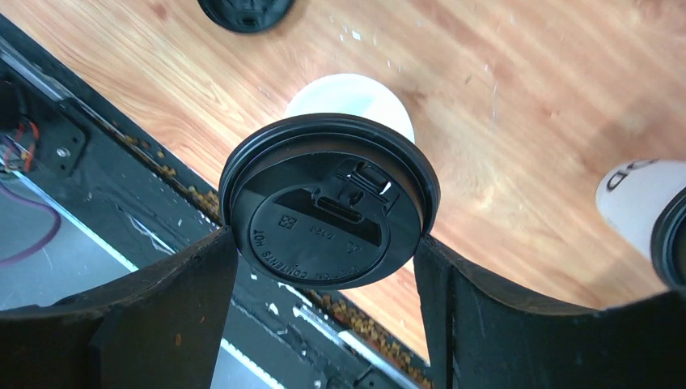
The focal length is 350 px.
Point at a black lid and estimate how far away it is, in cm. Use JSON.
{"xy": [329, 194], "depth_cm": 12.8}
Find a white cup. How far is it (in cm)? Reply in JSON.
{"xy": [349, 93], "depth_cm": 22.3}
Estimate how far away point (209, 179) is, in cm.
37.4
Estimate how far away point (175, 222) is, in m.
0.398
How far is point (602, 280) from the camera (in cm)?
31.7
